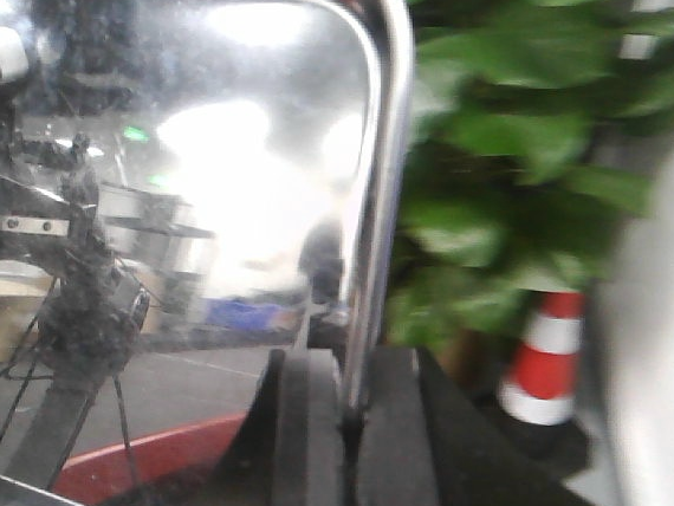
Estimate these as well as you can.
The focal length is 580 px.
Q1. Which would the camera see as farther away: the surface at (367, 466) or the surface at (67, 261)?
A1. The surface at (67, 261) is further.

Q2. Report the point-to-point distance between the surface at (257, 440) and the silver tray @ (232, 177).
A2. Somewhere around 0.078m.

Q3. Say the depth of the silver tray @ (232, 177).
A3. Estimated at 0.151m.

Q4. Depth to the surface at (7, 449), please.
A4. Roughly 0.173m from the viewpoint.

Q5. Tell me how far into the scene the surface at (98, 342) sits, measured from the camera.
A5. Depth: 0.162m.

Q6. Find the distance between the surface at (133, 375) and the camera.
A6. 0.163m, roughly.

